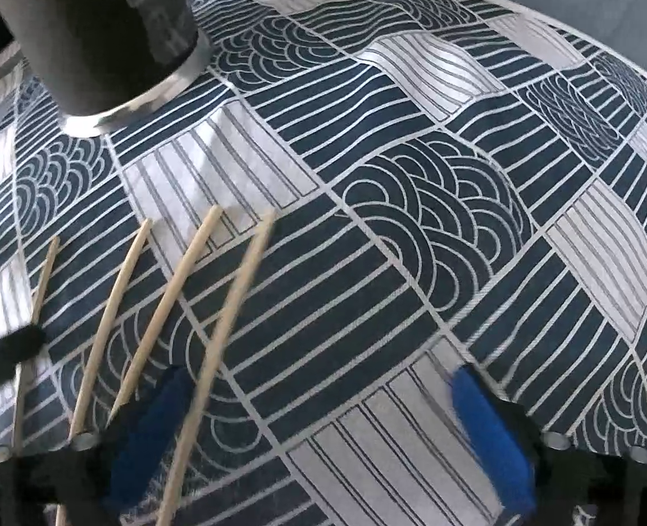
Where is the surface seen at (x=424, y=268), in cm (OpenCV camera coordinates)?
(3.9, 0.2, 13.0)

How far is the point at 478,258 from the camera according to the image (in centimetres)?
13.2

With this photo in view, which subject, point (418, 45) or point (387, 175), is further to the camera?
point (418, 45)

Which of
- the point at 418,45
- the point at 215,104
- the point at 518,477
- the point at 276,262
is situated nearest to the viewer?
the point at 518,477

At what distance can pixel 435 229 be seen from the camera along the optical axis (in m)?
0.137

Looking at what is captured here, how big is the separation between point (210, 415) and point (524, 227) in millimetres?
152

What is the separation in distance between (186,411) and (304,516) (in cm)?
5.6

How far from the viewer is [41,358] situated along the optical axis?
11.4 cm

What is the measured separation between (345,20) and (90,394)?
26.8 centimetres

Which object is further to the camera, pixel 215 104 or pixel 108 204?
pixel 215 104

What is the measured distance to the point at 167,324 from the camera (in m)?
0.122

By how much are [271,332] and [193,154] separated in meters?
0.094

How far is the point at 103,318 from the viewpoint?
0.119 m

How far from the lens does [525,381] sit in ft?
0.370

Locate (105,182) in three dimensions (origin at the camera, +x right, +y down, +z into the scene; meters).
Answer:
(-0.111, -0.042, 0.149)

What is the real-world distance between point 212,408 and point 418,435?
2.89 inches

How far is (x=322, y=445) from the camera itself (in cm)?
10.6

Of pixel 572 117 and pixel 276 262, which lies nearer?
pixel 276 262

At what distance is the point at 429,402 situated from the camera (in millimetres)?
111

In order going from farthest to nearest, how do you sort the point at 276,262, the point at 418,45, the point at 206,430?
the point at 418,45 → the point at 276,262 → the point at 206,430

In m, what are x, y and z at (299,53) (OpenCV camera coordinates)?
(-0.014, -0.130, 0.185)

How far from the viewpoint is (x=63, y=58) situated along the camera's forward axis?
116 millimetres

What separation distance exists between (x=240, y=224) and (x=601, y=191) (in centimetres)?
19.7
